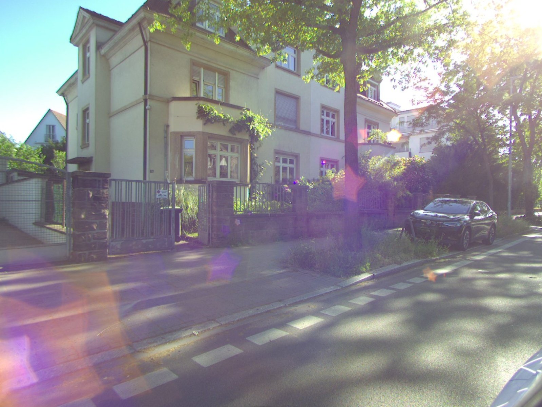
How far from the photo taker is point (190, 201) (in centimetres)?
1205

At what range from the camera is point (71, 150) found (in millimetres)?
20926

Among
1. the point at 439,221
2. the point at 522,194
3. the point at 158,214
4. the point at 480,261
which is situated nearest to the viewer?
the point at 158,214

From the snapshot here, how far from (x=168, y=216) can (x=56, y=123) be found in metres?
55.2

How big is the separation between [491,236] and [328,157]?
10428mm

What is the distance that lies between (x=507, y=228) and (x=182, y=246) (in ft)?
46.3

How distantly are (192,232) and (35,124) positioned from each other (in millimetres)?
54733

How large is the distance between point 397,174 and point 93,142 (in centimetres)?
1718

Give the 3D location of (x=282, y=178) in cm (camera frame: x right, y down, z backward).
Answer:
(71, -153, -2135)

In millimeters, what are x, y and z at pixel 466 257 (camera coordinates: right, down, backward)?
(5390, 1431, -9480)

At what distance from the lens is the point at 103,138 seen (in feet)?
51.8

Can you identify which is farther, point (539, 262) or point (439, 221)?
point (439, 221)

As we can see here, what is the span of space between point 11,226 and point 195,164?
7558 millimetres

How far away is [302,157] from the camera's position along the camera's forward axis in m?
19.4

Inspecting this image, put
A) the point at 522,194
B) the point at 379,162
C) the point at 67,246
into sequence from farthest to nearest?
the point at 522,194, the point at 379,162, the point at 67,246

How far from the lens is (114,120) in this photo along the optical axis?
15.6 m

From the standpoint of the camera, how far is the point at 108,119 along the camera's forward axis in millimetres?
15923

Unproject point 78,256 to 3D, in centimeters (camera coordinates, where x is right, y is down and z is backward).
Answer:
(-394, 104, -679)

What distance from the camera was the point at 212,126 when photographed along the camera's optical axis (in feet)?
44.4

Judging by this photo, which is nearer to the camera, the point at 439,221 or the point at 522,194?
the point at 439,221

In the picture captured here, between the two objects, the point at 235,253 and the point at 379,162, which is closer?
the point at 235,253

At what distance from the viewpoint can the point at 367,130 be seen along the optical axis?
973 inches

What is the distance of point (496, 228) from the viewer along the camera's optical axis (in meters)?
15.0
